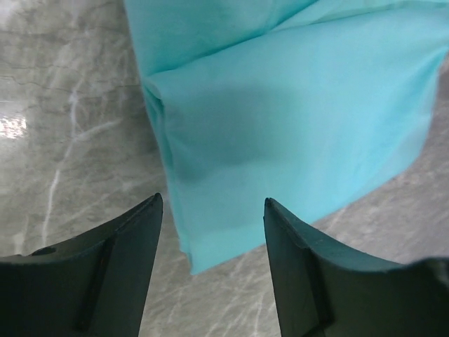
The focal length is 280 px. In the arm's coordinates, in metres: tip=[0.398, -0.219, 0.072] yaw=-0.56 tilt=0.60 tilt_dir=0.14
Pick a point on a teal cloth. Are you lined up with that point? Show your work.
Teal cloth: pixel (297, 102)
Going straight down, the gripper lands at: (193, 178)
Offset right in the picture ≈ 0.070 m
Offset up in the picture ≈ 0.041 m
Picture right, in the arm's axes = (cos(yaw), sin(yaw)) = (cos(-0.56), sin(-0.56)) = (0.847, -0.531)
Picture up, in the arm's axes = (-sin(yaw), cos(yaw)) = (0.531, 0.847)
Move = offset right × picture right + offset up × picture up = 0.070 × (0.847, -0.531) + 0.041 × (0.531, 0.847) = (0.081, -0.002) m
Target = tip + move = (0.398, -0.219) + (0.081, -0.002) = (0.479, -0.221) m
Distance to move = √(0.081² + (-0.002)²) = 0.081 m
Lined up (within 0.02 m)? 0.081 ≥ 0.02, so no
